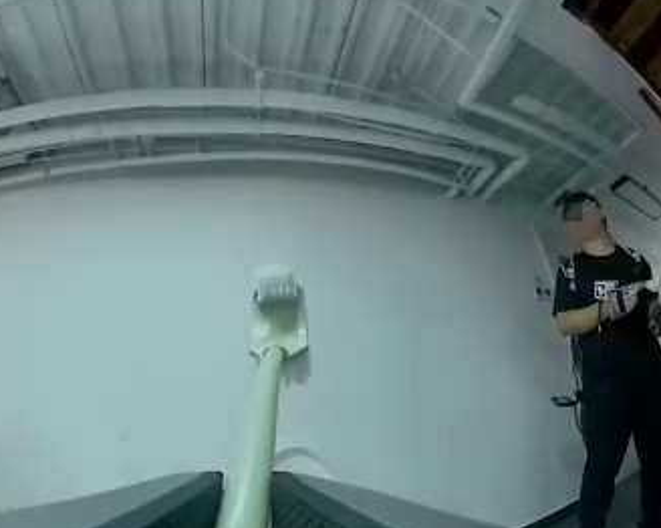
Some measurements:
(1) does the spot at (502, 454) exceed 1.1 m in distance from the camera
Options: Yes | No
Solution: Yes
(2) What's the distance between the spot at (309, 418) and the spot at (186, 180)?
Options: 1.46 m | 0.85 m | 0.28 m | 0.49 m
Solution: 1.46 m
(3) Is the spot at (309, 418) at less than 2.4 m from the camera?
Options: No | Yes
Solution: Yes
(4) Tell which is farther away: the spot at (63, 393) or the spot at (387, 208).
Options: the spot at (63, 393) | the spot at (387, 208)
Solution: the spot at (387, 208)
